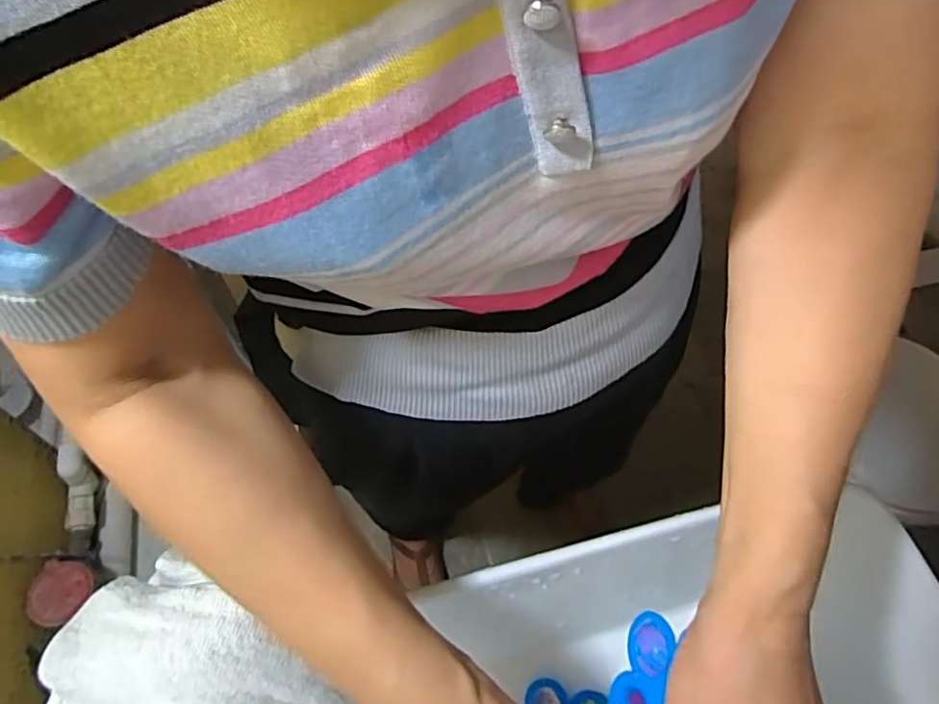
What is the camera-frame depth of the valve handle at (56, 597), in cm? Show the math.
Opposite edges: (57, 556), (57, 628)
Physical size parallel to the image plane ≈ 9.7 cm
Apparent size = 628 − 556 = 72 px
Focal length ≈ 610 px
Depth = focal length × physical size ÷ apparent size = 610 × 9.7 ÷ 72 = 82.2 cm
